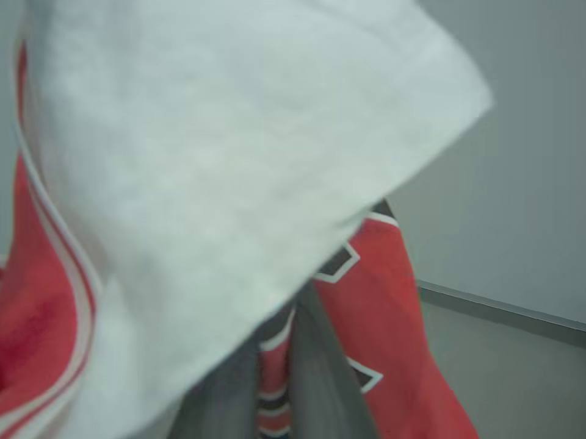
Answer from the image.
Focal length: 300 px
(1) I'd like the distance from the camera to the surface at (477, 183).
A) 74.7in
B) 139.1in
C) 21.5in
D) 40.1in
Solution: C)
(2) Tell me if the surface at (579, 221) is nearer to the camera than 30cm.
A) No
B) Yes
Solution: A)
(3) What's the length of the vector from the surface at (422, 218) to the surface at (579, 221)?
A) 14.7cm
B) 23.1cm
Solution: B)
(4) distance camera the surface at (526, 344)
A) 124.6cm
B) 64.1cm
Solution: B)
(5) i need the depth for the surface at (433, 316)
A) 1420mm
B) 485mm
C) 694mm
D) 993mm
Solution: C)
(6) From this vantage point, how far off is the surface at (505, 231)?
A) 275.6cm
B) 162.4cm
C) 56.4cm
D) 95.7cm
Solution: C)
